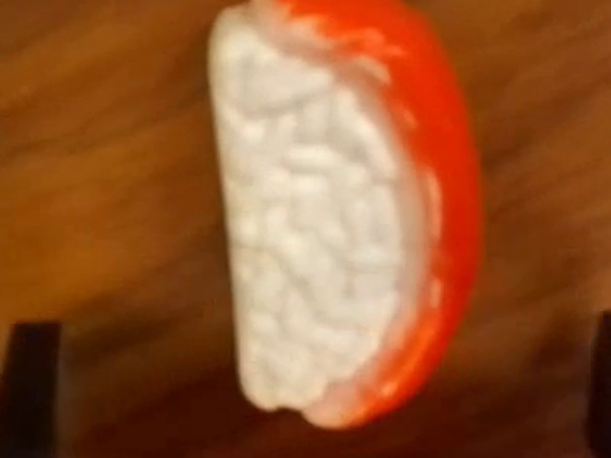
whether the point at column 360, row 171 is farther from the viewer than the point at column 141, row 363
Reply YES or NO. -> NO
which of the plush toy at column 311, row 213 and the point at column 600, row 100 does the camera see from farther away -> point at column 600, row 100
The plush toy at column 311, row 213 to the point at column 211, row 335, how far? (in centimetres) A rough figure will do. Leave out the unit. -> 4
